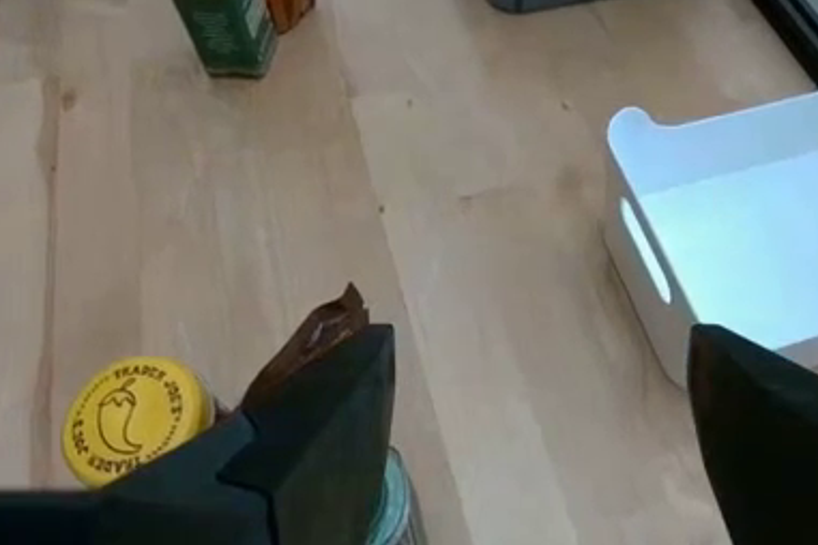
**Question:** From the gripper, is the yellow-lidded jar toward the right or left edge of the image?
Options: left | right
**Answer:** left

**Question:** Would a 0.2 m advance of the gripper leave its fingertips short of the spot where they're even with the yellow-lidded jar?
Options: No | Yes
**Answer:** No

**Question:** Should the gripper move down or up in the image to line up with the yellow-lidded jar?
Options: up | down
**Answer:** down

